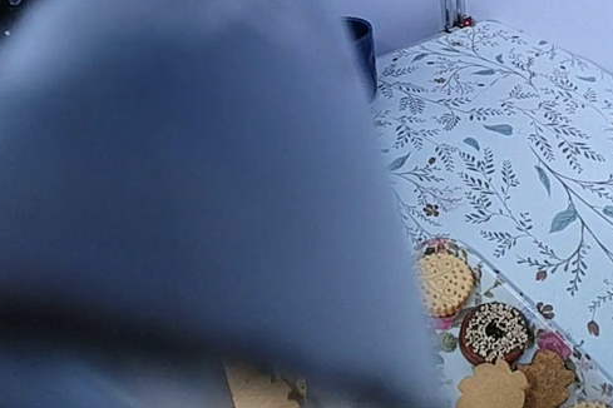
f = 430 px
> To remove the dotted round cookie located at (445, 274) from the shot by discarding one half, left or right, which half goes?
right
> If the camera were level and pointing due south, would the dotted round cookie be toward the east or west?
west
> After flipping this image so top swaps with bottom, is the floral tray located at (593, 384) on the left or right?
right
